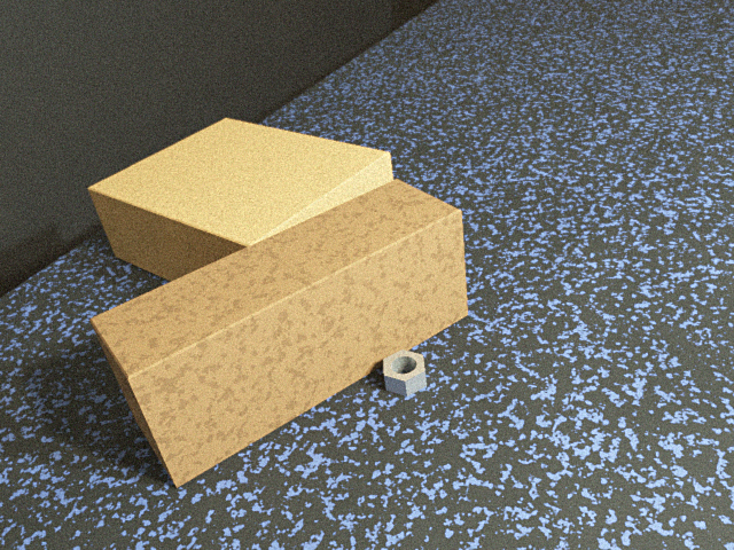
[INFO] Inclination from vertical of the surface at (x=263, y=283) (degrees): 90 deg
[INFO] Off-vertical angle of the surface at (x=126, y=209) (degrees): 1 deg
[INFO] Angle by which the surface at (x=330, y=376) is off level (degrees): 90 deg
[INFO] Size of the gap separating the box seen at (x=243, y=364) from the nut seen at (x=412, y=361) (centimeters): 0.6 centimeters
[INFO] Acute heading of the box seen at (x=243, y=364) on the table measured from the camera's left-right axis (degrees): 36 deg
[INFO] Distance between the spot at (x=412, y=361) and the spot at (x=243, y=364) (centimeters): 8.5 centimeters
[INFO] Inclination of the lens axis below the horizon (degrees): 34 deg
